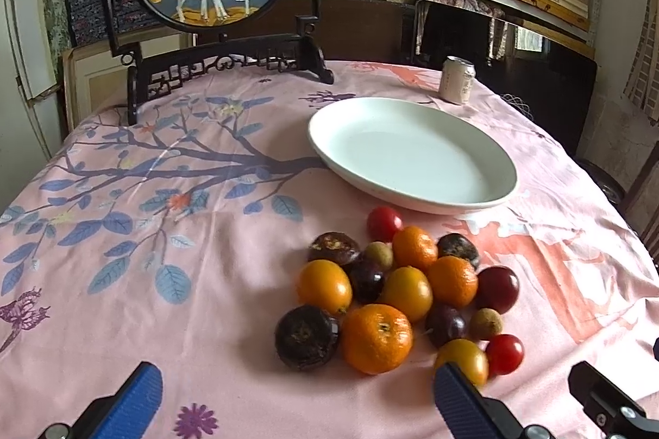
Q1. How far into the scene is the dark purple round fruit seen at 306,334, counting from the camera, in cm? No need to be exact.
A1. ~20 cm

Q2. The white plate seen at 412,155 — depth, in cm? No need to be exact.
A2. ~37 cm

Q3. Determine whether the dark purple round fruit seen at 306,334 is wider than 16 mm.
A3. yes

